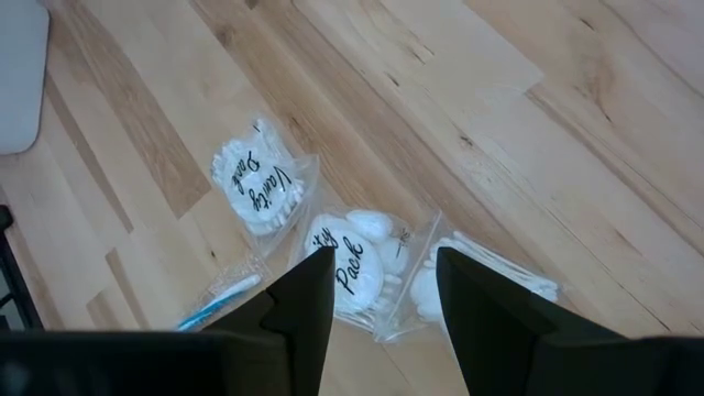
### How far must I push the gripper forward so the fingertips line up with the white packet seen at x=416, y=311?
Around 10.7 cm forward.

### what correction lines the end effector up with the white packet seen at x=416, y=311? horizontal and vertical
Jog 3.3 cm to the right and 10.3 cm down.

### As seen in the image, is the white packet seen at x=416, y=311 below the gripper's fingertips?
Yes.

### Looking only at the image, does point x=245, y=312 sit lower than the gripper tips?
Yes.

